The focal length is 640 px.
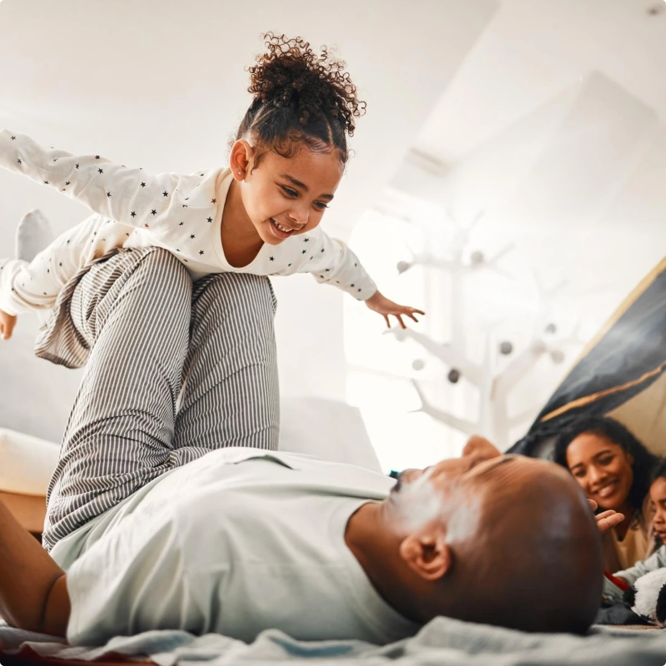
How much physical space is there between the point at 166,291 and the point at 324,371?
0.68 metres

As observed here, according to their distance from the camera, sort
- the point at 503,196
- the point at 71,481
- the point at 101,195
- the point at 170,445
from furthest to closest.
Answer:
the point at 503,196 → the point at 101,195 → the point at 170,445 → the point at 71,481

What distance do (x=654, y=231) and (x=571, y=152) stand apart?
1.20ft

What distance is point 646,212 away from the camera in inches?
71.1

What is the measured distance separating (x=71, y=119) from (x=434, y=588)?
1066 mm

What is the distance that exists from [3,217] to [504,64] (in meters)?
1.20

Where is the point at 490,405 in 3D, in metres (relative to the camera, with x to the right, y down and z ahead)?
(0.50, 0.23, 2.02)

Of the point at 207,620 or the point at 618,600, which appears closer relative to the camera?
the point at 207,620

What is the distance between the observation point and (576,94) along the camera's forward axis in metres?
1.75

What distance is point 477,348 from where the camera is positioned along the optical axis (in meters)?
2.09

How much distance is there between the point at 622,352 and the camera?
179 centimetres

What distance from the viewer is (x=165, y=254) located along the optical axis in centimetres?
81

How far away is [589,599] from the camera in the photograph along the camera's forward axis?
0.35m

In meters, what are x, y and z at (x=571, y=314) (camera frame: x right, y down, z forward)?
(0.73, -0.06, 1.95)

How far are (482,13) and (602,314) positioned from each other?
915mm

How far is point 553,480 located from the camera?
0.35 metres

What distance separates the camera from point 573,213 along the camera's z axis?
1980 mm

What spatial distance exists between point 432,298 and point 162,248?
1346 mm

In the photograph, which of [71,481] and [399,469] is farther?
[399,469]

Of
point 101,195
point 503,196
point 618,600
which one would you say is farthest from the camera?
point 503,196

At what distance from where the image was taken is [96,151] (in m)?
1.13

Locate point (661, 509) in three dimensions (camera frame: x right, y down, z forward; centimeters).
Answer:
(79, 43, 153)
